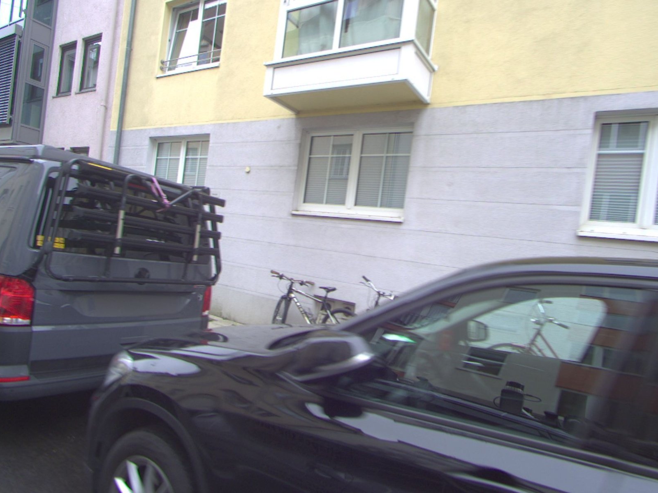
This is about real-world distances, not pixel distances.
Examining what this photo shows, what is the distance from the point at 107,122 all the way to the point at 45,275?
26.4ft

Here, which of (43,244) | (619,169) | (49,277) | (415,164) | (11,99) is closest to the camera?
(43,244)

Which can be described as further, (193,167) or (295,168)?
(193,167)

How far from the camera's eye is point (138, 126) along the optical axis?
884 centimetres

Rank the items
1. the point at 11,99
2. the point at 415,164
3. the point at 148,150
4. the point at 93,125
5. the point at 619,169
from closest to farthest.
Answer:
the point at 619,169 < the point at 415,164 < the point at 148,150 < the point at 93,125 < the point at 11,99

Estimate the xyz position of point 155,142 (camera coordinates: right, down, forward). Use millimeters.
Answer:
(-3629, -2105, 8712)

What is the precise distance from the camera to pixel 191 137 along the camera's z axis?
808 cm

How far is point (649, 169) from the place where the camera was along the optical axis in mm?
4104

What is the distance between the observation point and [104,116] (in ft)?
31.4

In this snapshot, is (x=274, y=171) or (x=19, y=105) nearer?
(x=274, y=171)

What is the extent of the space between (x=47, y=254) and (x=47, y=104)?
10.9m

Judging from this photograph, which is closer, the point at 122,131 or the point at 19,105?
the point at 122,131

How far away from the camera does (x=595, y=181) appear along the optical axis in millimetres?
4316

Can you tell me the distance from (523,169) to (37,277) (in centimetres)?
469

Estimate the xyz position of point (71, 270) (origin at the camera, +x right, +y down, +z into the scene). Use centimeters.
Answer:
(-178, 16, 287)

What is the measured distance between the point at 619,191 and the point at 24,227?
5337mm

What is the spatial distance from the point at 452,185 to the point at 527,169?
855 mm

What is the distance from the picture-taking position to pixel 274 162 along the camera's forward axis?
668 centimetres

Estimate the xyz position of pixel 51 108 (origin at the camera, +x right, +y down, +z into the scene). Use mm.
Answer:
(-7365, -3530, 11146)

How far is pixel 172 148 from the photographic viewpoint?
335 inches

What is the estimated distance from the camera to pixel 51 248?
105 inches

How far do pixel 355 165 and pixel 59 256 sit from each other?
406 centimetres

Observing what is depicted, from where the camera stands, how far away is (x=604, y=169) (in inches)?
171
